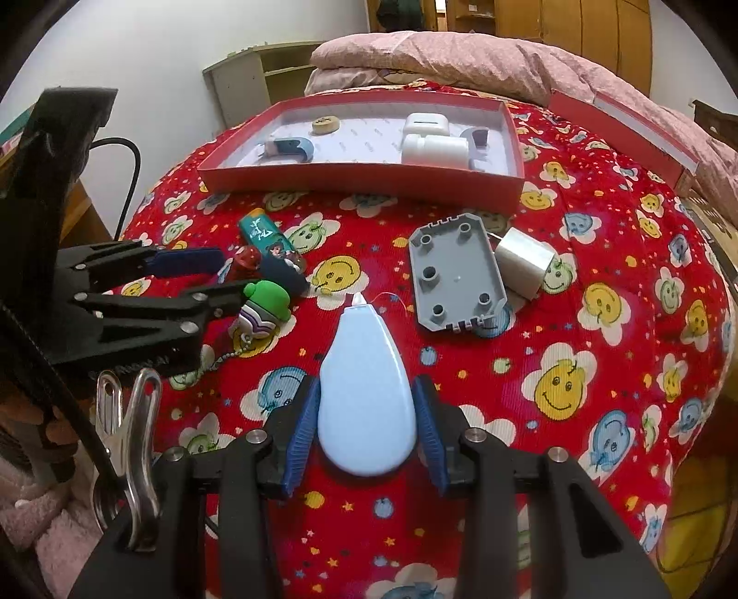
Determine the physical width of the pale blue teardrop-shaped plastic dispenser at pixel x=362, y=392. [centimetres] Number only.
3.7
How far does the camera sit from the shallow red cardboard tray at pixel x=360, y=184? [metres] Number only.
0.188
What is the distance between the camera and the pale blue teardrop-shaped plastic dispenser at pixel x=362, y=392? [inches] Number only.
4.4
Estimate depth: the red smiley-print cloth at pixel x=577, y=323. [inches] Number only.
4.7
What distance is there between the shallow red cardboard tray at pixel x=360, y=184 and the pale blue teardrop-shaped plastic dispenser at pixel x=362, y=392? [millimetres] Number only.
144
